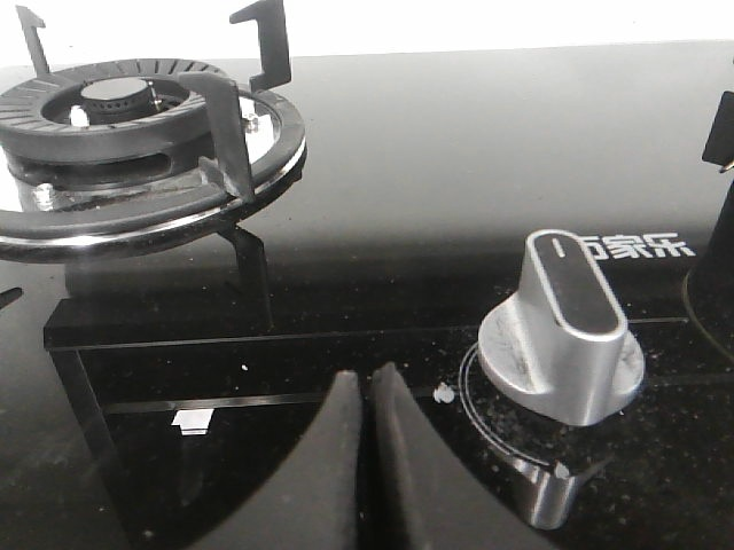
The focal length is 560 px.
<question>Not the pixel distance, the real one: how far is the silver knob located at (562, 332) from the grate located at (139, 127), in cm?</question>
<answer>21.3 cm</answer>
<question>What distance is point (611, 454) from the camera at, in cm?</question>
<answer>15.0 cm</answer>
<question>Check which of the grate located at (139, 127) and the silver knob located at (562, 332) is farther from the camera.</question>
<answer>the grate</answer>
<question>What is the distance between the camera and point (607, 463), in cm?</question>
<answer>14.7 cm</answer>
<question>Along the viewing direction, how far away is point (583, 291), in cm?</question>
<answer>13.8 cm</answer>
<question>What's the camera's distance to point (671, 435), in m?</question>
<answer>0.155 m</answer>
